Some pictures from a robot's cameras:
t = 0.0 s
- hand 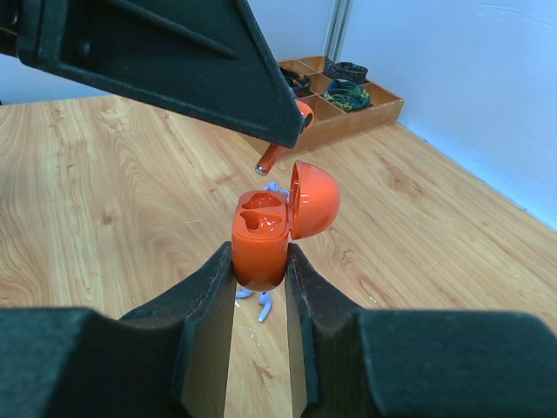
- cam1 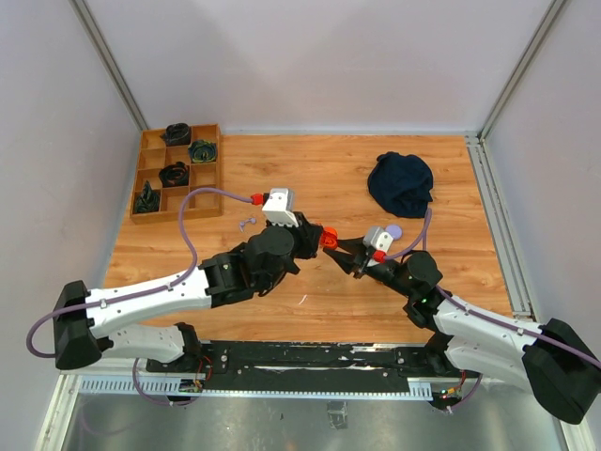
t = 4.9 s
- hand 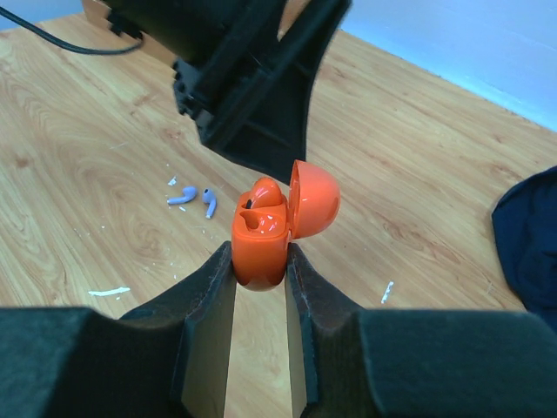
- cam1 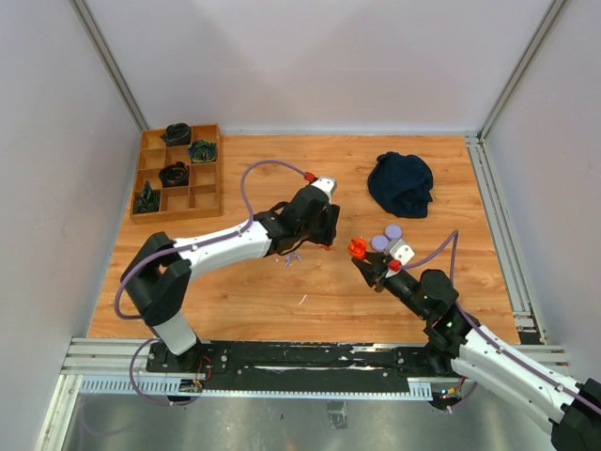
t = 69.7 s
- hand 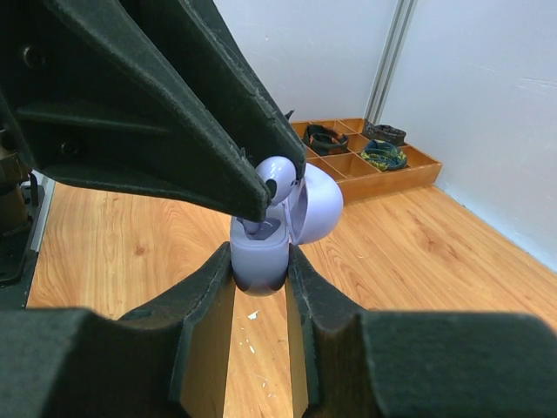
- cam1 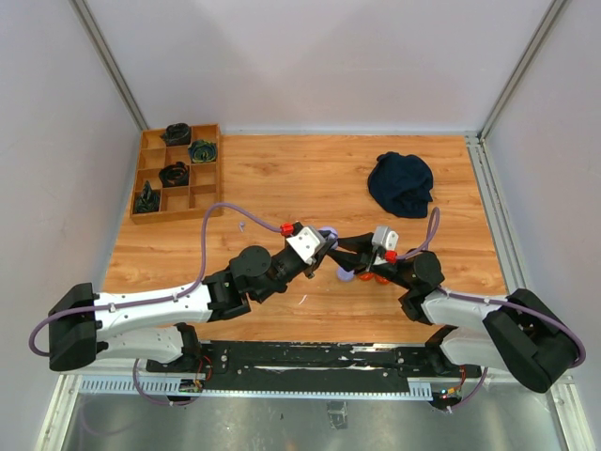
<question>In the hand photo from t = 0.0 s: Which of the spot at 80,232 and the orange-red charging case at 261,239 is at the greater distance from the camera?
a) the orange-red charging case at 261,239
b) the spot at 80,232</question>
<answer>b)</answer>
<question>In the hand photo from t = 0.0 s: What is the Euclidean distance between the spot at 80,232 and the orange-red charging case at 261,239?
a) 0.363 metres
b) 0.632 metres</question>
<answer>a)</answer>
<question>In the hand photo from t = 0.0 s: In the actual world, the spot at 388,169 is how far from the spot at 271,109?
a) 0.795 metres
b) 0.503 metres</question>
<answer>b)</answer>
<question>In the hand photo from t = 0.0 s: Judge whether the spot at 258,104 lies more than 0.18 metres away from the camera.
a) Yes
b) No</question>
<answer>b)</answer>
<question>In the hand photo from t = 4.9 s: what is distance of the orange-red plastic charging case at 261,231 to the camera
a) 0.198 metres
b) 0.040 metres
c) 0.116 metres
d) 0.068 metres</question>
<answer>c)</answer>
